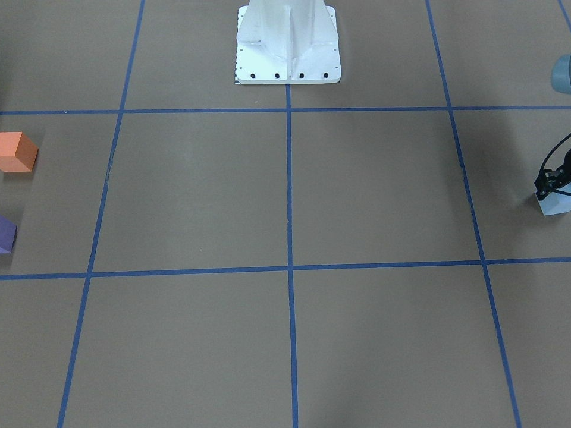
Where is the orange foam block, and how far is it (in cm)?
(11, 151), 84.4 cm
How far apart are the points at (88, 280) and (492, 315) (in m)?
0.80
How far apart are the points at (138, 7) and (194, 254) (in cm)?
74.1
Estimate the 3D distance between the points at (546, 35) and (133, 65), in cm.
111.4
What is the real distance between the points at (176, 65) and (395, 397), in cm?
91.6
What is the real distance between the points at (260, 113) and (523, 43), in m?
0.75
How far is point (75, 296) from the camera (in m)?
0.79
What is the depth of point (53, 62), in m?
1.02
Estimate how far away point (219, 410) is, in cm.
72.4
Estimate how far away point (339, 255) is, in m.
0.85
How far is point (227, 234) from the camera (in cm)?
85.9
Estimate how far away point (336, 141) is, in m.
0.97
